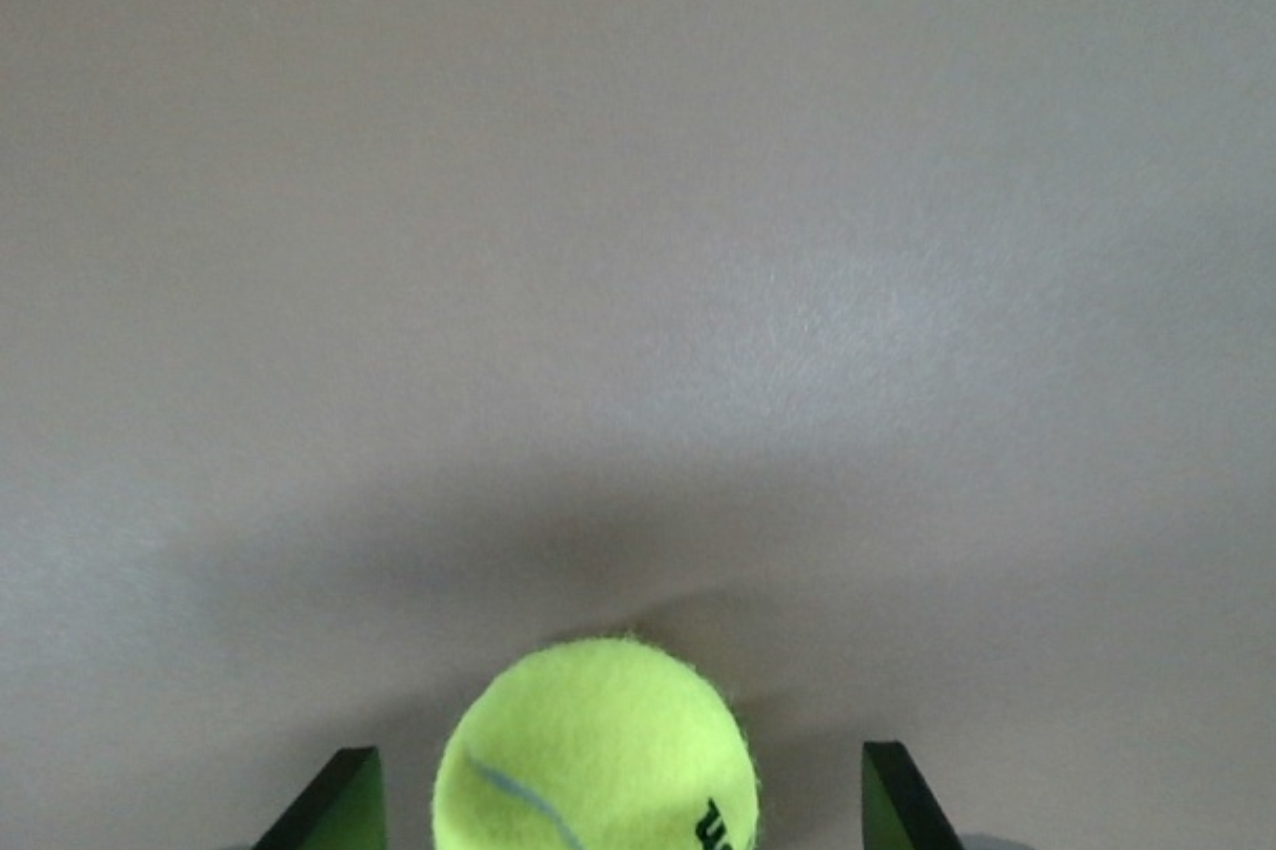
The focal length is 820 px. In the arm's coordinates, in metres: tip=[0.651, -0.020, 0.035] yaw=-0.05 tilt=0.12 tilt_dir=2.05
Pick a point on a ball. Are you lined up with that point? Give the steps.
Ball: at (593, 802)
Going straight down, the gripper lands at: (623, 760)
Offset right in the picture ≈ -0.004 m
Offset up in the picture ≈ -0.003 m
Picture right, in the arm's axes = (cos(yaw), sin(yaw)) = (cos(-0.05), sin(-0.05)) = (0.999, -0.050)
Picture up, in the arm's axes = (-sin(yaw), cos(yaw)) = (0.050, 0.999)
Move = offset right × picture right + offset up × picture up = -0.004 × (0.999, -0.050) + (-0.003) × (0.050, 0.999) = (-0.004, -0.003) m
Goal = tip + move = (0.651, -0.020) + (-0.004, -0.003) = (0.647, -0.023) m
Distance to move = √((-0.004)² + (-0.003)²) = 0.005 m
Lined up (within 0.02 m)? 0.005 < 0.02, so yes
